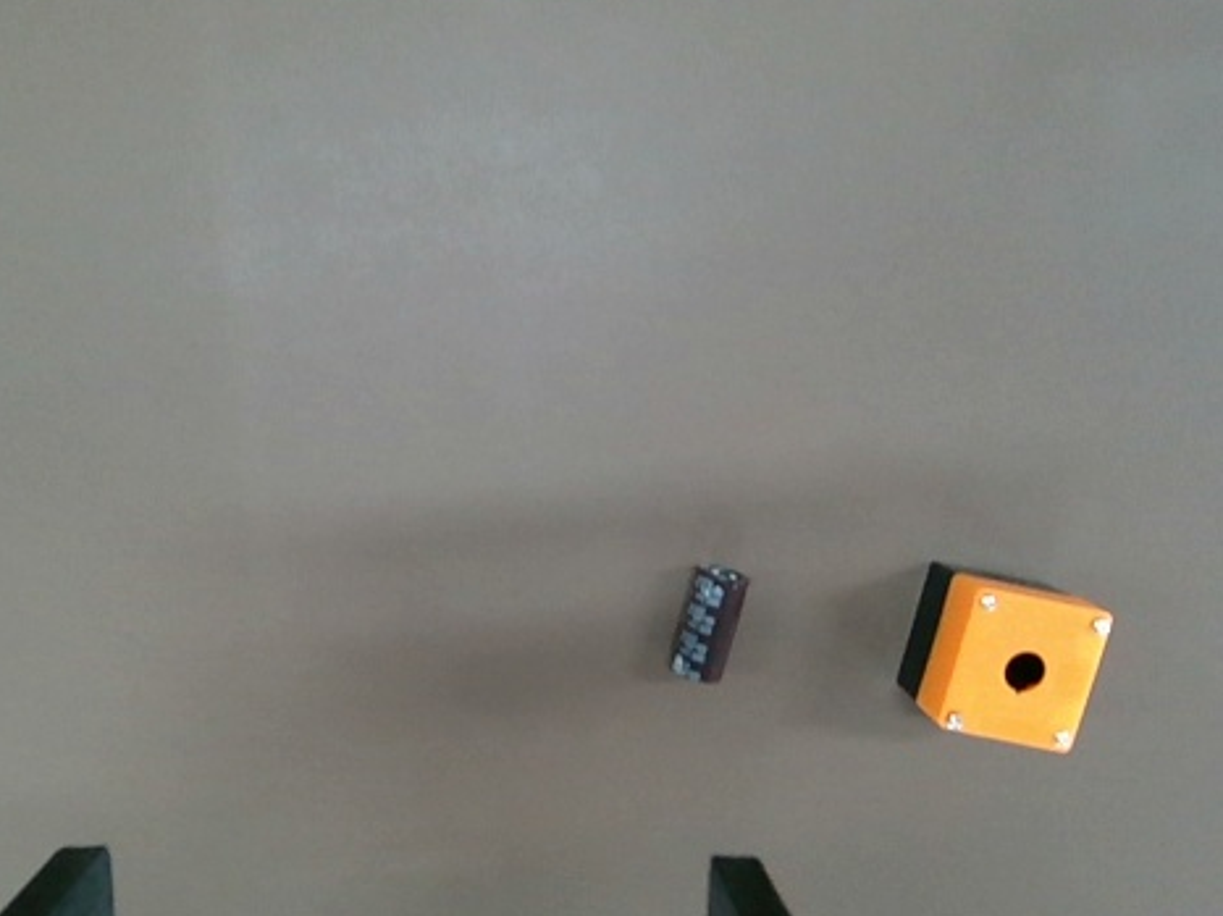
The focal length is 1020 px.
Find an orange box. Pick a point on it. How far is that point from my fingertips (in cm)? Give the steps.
Where the fingertips would meet: pixel (420, 880), depth ≈ 16.4 cm
Orange box: pixel (1001, 652), depth ≈ 52.2 cm
Ahead = object depth − fingertip depth = 52.2 − 16.4 = 35.8 cm
Right of the fingertips ≈ 27.7 cm
Down from the fingertips ≈ 1.4 cm
Total distance = √(ahead² + right² + down²) = √(35.8² + 27.7² + 1.4²) = 45.3 cm
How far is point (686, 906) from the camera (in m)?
0.62
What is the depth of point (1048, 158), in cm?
53.5
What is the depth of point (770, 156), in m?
0.54
